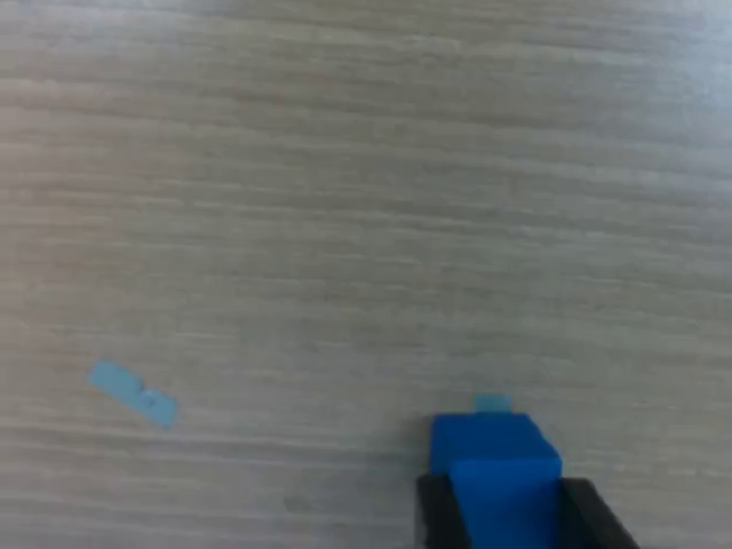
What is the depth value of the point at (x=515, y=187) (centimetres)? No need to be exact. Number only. 17
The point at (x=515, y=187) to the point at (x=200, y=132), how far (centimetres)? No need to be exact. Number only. 8
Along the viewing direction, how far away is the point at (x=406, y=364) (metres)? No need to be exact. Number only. 0.18
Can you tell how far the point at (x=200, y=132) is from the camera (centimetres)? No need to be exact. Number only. 17
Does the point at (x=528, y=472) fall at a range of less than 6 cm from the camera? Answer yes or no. no
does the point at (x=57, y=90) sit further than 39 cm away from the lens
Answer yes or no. no
